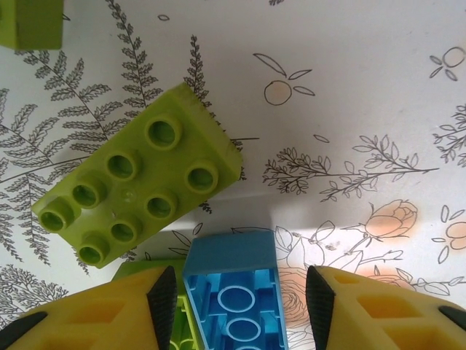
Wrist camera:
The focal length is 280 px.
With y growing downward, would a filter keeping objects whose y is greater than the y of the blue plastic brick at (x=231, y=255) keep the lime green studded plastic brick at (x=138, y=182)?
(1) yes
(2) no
(2) no
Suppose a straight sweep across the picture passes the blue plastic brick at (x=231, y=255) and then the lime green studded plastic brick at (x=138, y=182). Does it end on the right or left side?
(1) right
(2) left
(2) left
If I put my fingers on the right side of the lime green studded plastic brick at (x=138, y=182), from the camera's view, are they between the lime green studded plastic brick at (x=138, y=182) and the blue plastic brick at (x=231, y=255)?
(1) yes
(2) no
(1) yes
